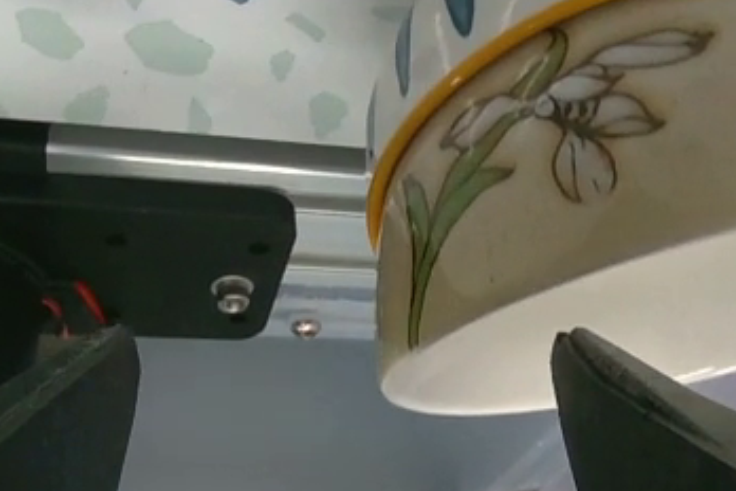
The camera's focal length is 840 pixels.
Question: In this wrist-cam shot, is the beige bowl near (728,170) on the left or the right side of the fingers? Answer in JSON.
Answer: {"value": "right"}

